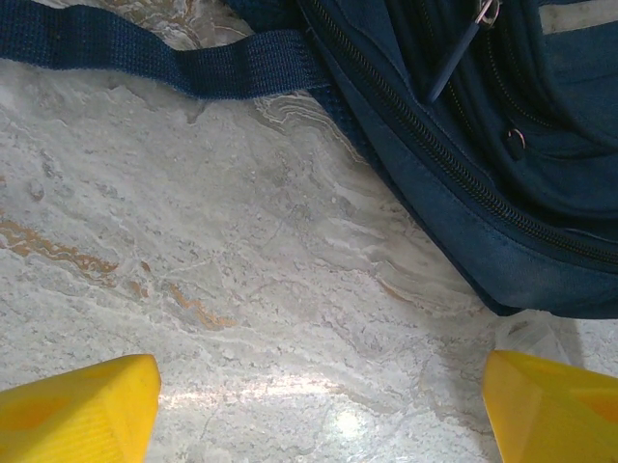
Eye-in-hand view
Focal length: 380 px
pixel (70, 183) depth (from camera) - 5.6 in.
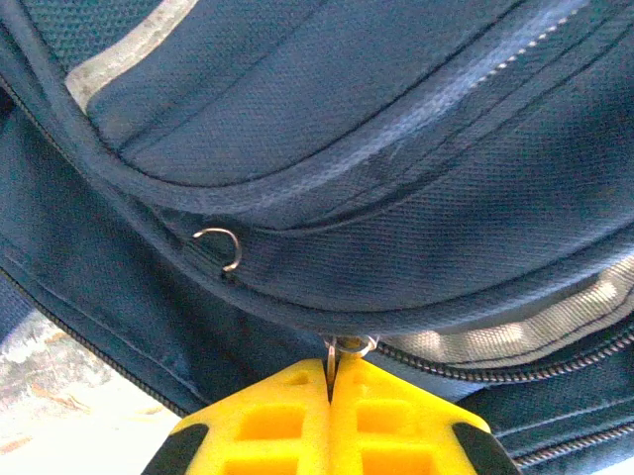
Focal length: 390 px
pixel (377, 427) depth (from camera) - 2.8 in.
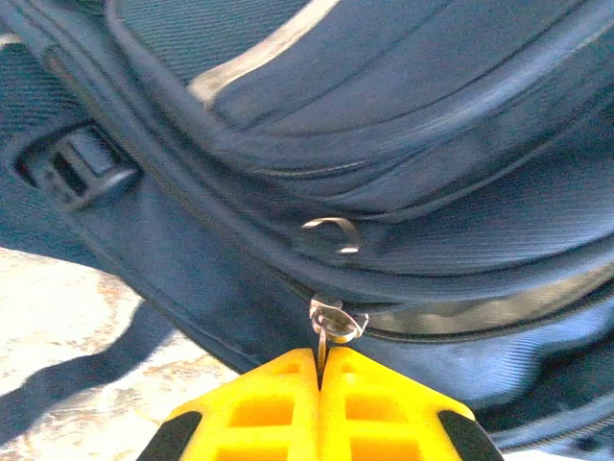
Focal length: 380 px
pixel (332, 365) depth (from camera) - 3.2 in.
